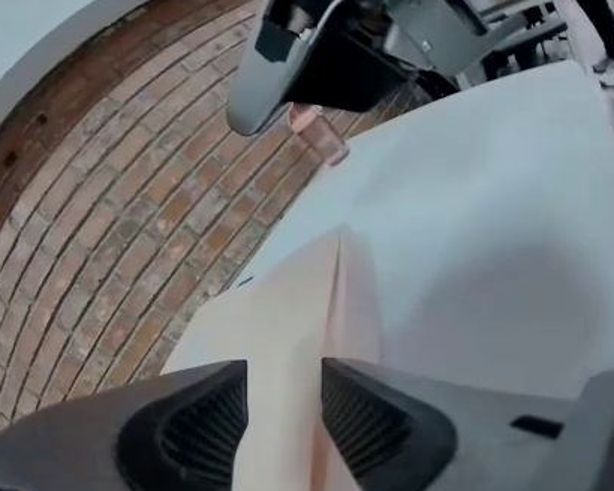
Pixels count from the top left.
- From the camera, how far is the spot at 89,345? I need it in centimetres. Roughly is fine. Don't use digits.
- thirty-five centimetres
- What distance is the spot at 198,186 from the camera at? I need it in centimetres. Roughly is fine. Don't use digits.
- forty-seven centimetres
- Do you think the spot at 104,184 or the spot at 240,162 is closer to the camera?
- the spot at 104,184
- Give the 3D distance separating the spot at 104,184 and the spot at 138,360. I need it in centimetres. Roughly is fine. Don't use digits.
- forty-one centimetres
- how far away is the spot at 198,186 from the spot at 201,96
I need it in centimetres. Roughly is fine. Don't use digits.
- twenty-three centimetres
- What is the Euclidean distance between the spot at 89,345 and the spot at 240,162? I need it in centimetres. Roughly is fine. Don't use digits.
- fifty-seven centimetres
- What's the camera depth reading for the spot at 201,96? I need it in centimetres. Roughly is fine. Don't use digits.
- forty-five centimetres
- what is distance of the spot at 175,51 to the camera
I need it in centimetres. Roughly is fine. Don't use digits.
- forty centimetres
